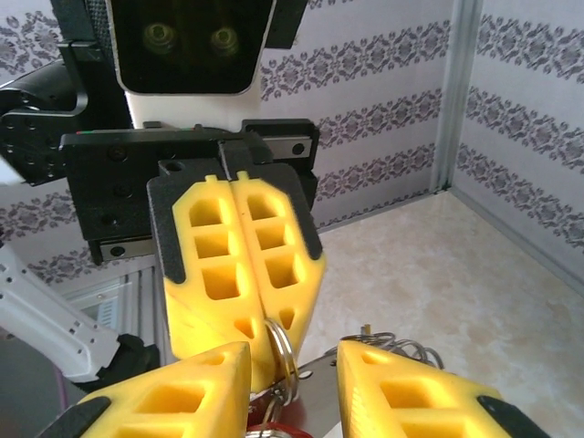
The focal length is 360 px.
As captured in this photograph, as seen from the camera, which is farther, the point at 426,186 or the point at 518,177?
the point at 426,186

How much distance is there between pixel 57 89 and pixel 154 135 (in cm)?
12.2

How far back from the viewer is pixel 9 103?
19.5cm

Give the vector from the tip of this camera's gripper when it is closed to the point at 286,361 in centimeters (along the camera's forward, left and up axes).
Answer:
(0.5, 0.2, -0.3)

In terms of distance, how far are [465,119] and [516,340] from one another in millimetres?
490

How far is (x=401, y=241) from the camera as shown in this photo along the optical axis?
2.521ft

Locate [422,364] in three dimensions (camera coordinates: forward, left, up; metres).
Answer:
(0.076, -0.028, -0.030)

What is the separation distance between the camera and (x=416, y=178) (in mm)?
920

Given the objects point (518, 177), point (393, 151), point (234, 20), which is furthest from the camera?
point (393, 151)

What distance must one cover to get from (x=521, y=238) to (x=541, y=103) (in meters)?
0.266

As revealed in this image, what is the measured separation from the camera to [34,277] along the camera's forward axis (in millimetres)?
403

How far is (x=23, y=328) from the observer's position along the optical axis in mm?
388

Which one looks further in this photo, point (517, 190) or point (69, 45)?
point (517, 190)

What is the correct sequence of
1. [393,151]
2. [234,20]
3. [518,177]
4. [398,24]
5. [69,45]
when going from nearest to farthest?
[234,20], [69,45], [398,24], [518,177], [393,151]

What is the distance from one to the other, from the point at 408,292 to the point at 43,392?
0.659 m

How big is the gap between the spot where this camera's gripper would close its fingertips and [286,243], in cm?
4.0

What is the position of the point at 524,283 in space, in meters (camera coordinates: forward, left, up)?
(0.644, -0.420, -0.109)

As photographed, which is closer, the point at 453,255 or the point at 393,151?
the point at 453,255

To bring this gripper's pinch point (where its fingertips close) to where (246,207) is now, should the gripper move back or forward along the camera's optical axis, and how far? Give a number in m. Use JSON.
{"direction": "forward", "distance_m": 0.026}

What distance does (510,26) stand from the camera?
0.635m

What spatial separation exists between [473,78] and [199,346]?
83.6 cm

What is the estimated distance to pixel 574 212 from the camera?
625mm

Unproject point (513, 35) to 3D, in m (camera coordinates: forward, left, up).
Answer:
(0.634, -0.395, 0.336)

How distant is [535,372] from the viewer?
1.711 feet

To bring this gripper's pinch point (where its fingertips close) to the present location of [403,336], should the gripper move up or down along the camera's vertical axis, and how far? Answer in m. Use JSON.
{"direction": "down", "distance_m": 0.154}

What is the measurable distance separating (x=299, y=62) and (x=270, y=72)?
0.190 feet

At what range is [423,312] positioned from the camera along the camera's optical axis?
0.626 meters
